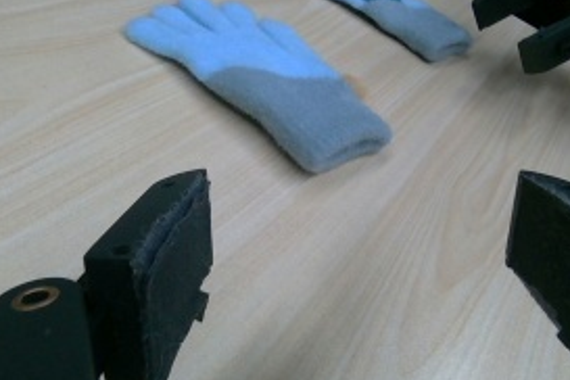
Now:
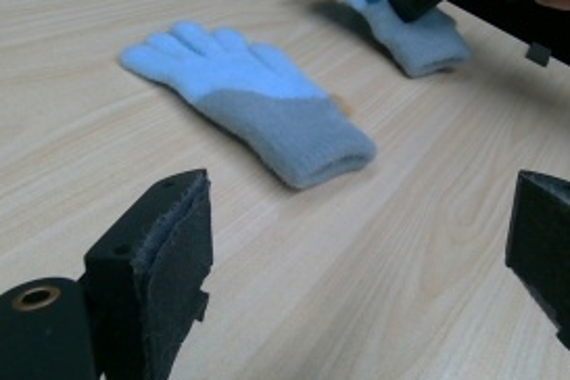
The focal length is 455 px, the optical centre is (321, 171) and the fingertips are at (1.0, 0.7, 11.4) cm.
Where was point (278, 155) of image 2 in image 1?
[294, 137]
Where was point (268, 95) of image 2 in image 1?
[280, 74]
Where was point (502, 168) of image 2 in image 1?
[513, 155]
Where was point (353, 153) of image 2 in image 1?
[369, 137]
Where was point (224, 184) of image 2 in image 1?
[237, 166]
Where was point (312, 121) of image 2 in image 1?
[327, 103]
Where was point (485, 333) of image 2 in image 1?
[502, 323]
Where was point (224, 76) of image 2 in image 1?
[235, 53]
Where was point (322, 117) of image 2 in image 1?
[336, 99]
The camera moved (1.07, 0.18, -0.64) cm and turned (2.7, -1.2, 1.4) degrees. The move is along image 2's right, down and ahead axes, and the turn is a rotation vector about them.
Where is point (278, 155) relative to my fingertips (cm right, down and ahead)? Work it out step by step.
In image 1: (294, 137)
Lens distortion: small
With the camera's turn undone = (294, 137) rotated by (-2.7, 1.2, -1.4) degrees = (303, 159)
Parallax in x = 303 - 278 = 25 px
Pixels from centre = 303 - 321 = -18 px
Depth = (focal length * move right - pixels from centre * move ahead) / parallax = (455 * 1.07 - (-18) * (-0.64)) / 25 = (486.85 - 11.52) / 25 = 475.33 / 25 = 19.0 cm
Right of the camera = (x - centre x) * depth / focal length = (278 - 321) * 19.0 / 455 = -1.8 cm
Down from the camera = (y - centre y) * depth / focal length = (155 - 171) * 19.0 / 455 = -0.7 cm
Offset = (right, down, depth) - fingertips = (-1.8, -0.7, 19.0) - (1.0, 0.7, 11.4) = (-2.8, -1.4, 7.6) cm
Between the fingers? no
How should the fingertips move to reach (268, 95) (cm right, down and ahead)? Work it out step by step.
In image 1: (280, 74)
Lens distortion: small
With the camera's turn undone = (280, 74) rotated by (-2.7, 1.2, -1.4) degrees = (288, 97)
Parallax in x = 288 - 268 = 20 px
Pixels from centre = 288 - 321 = -33 px
Depth = (focal length * move right - pixels from centre * move ahead) / parallax = (455 * 1.07 - (-33) * (-0.64)) / 20 = (486.85 - 21.12) / 20 = 465.73 / 20 = 23.3 cm
Right of the camera = (x - centre x) * depth / focal length = (268 - 321) * 23.3 / 455 = -2.7 cm
Down from the camera = (y - centre y) * depth / focal length = (95 - 171) * 23.3 / 455 = -3.9 cm
Offset = (right, down, depth) - fingertips = (-2.7, -3.9, 23.3) - (1.0, 0.7, 11.4) = (-3.7, -4.6, 11.9) cm
Between the fingers? no
